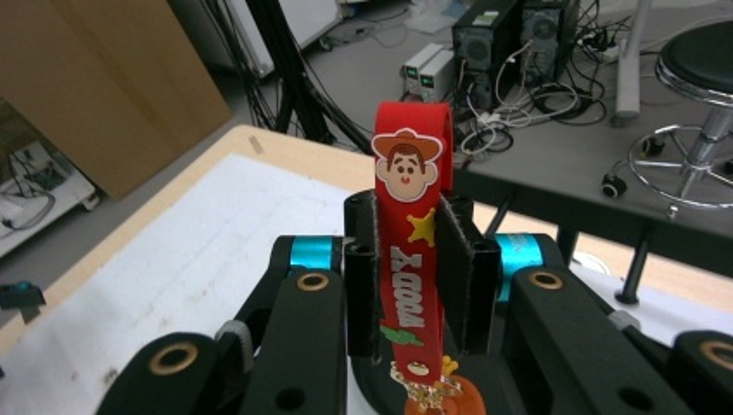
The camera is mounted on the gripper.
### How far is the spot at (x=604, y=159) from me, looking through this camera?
123.4 cm

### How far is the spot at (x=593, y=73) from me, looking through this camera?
153.7 cm

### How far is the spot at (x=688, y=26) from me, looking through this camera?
158.3 cm

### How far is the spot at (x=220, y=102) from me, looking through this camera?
197.2 cm

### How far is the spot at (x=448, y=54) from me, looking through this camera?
165.4 cm

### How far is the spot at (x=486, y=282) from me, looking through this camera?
7.6 cm

